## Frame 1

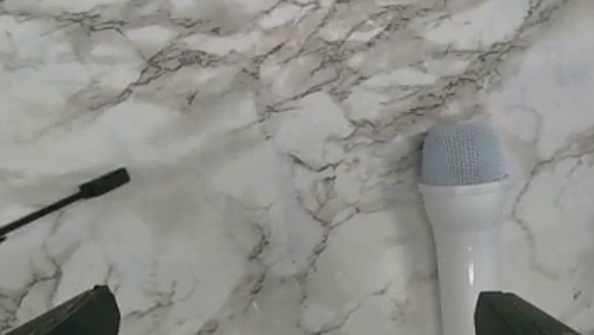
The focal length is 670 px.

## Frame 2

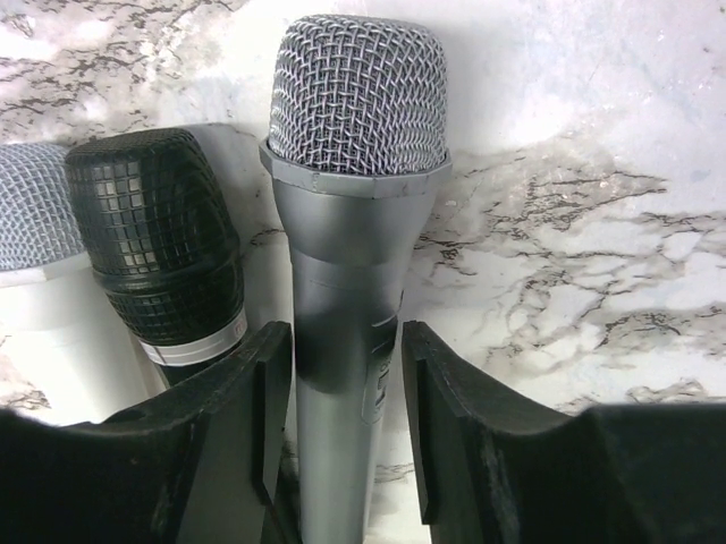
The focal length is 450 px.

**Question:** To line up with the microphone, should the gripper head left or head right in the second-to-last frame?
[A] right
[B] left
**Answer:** A

